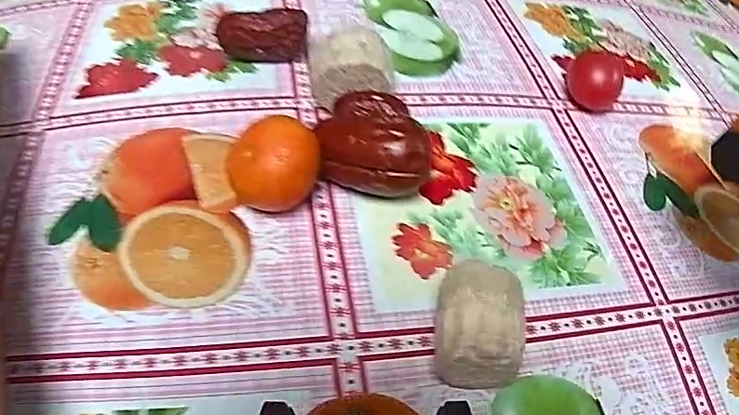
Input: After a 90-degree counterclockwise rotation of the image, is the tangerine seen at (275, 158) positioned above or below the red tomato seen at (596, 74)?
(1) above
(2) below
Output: 2
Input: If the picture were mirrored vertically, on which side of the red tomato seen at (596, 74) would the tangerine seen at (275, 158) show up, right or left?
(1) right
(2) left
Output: 2
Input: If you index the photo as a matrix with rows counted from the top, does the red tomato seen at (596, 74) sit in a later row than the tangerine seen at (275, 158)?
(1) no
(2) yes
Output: 1
